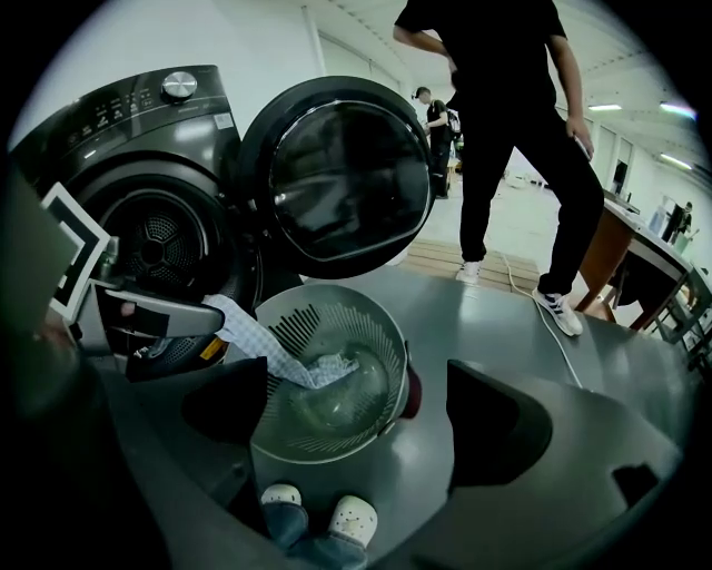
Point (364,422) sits 38.1 cm from the camera.
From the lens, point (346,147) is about 25.7 cm away.
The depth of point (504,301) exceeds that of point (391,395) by 21.6 cm.
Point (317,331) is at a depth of 49.6 cm.
